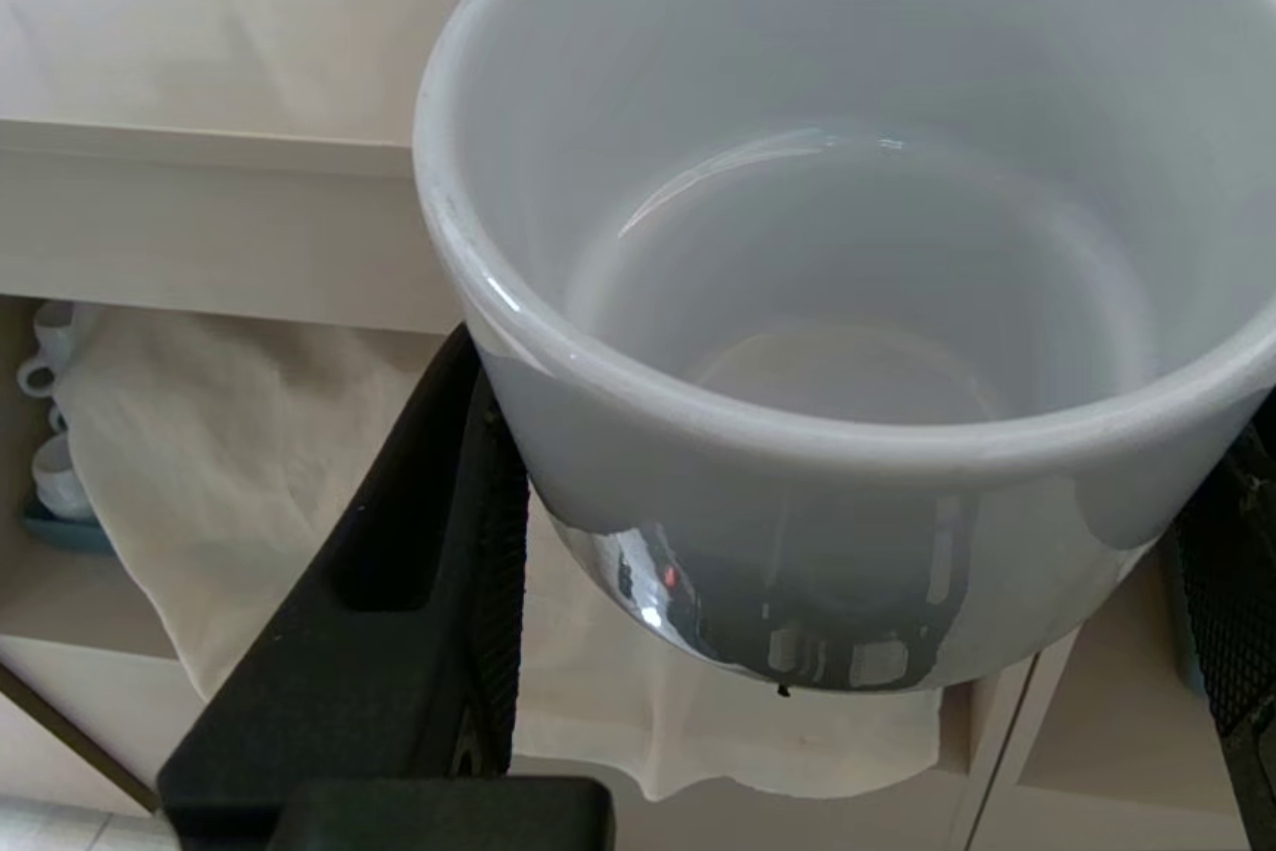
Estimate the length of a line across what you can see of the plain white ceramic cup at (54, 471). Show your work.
Actual size ≈ 6.6 cm
Edge pixels: (44, 444), (71, 519)
Apparent size = sqrt((71 - 44)^2 + (519 - 444)^2) = 80 px
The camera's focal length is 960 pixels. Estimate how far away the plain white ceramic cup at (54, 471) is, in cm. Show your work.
Depth = focal length * actual size / apparent size = 960 * 6.6 / 80 = 79.2 cm
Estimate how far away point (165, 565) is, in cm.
71.9
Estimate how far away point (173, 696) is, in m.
0.783
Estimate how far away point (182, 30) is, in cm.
41.7
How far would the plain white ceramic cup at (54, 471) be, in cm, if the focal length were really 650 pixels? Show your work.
Depth = focal length * actual size / apparent size = 650 * 6.6 / 80 = 53.6 cm
